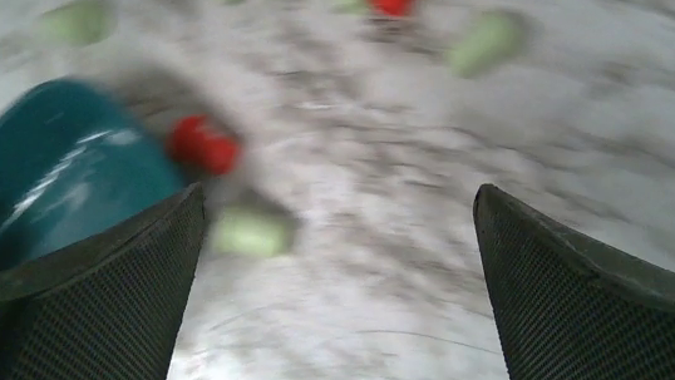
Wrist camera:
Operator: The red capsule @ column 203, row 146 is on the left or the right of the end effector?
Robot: The red capsule @ column 203, row 146? left.
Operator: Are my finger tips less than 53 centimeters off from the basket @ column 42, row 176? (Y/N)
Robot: Y.
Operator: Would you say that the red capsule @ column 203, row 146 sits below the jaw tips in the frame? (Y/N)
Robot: N.
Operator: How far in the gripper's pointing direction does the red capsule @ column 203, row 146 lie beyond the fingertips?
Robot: 13.3 centimeters ahead.
